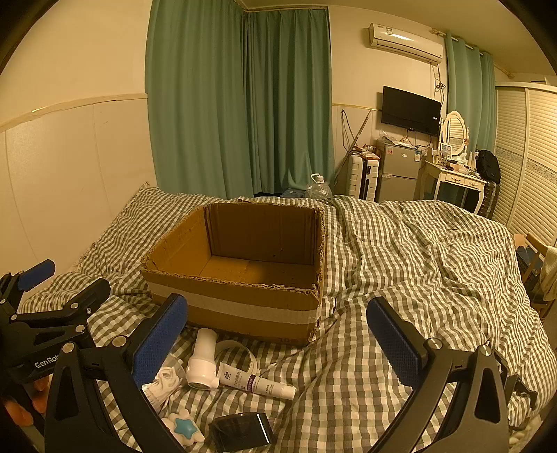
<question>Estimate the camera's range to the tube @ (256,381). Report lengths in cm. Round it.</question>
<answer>24 centimeters.</answer>
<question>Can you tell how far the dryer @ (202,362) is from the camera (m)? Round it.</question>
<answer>0.25 meters.</answer>
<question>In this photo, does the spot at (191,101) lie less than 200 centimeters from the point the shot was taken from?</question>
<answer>Yes.</answer>
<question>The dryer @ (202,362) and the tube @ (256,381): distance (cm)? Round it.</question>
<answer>8 centimeters.</answer>
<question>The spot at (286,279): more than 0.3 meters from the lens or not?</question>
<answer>Yes.</answer>
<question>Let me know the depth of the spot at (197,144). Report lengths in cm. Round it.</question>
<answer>135 centimeters.</answer>
